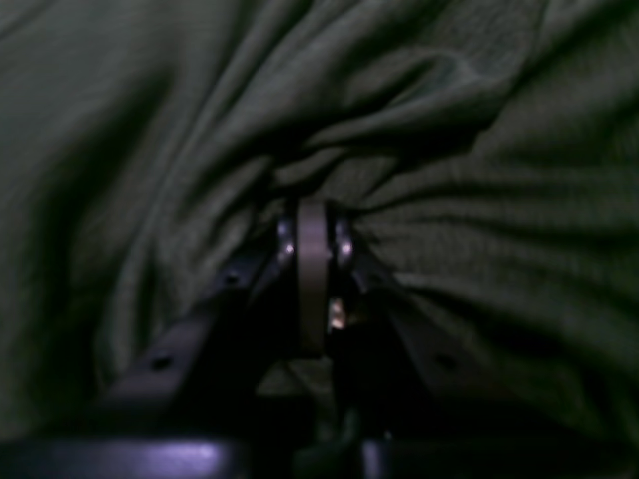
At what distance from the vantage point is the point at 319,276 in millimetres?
95

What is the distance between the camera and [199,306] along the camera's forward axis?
0.075 metres

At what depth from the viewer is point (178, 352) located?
63 millimetres

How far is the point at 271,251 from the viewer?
9.6cm

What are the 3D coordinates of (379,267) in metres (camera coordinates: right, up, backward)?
(0.015, -0.007, -0.090)

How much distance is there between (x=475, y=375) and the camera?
6.1cm

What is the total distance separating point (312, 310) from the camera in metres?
0.097

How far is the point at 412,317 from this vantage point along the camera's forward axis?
74 millimetres

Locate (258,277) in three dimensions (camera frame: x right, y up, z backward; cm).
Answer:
(-1.5, -0.9, -8.7)

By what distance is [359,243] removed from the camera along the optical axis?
3.83 inches

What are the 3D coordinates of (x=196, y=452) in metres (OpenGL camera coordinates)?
(-0.014, -0.024, -0.039)

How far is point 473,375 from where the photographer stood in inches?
2.40

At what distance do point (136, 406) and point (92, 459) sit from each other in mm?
14
